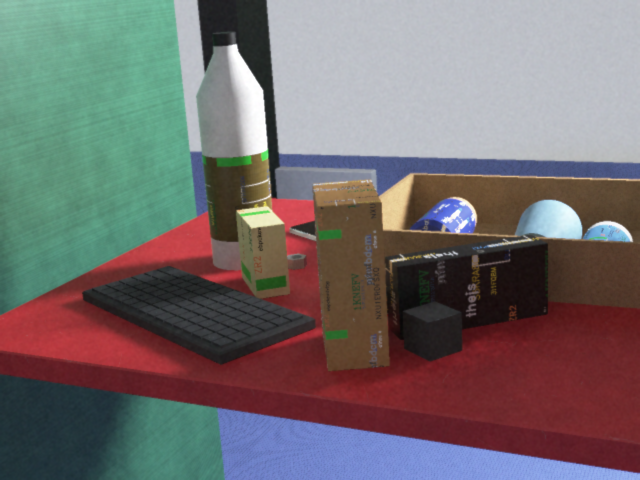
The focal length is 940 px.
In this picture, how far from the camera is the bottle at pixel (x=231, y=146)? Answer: Approximately 1.23 meters
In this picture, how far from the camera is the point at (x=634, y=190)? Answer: Approximately 1.30 meters
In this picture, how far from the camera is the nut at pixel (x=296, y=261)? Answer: Approximately 1.26 meters
